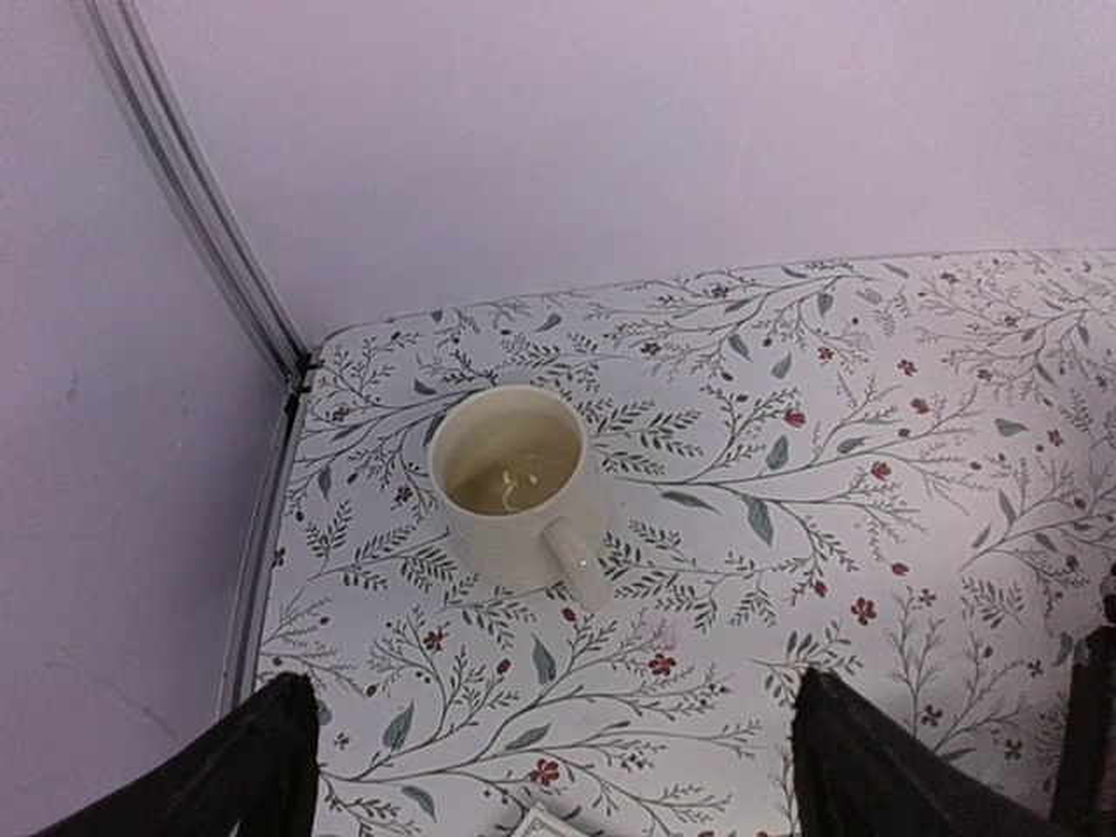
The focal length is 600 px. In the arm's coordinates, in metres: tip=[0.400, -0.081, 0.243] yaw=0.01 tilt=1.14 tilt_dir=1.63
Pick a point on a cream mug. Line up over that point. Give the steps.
Cream mug: at (513, 466)
Going straight down, the gripper lands at: (608, 787)
Error right in the picture ≈ -0.052 m
Error up in the picture ≈ 0.200 m
Picture right, in the arm's axes = (cos(yaw), sin(yaw)) = (cos(0.01), sin(0.01)) = (1.000, 0.010)
Picture up, in the arm's axes = (-sin(yaw), cos(yaw)) = (-0.010, 1.000)
Move = error right · picture right + error up · picture up = -0.052 · (1.000, 0.010) + 0.200 · (-0.010, 1.000) = (-0.054, 0.199) m
Target = tip + move = (0.400, -0.081) + (-0.054, 0.199) = (0.346, 0.118) m
Length of the move = √((-0.054)² + 0.199²) = 0.206 m
Lined up to begin with (within 0.02 m)? 0.206 ≥ 0.02, so no
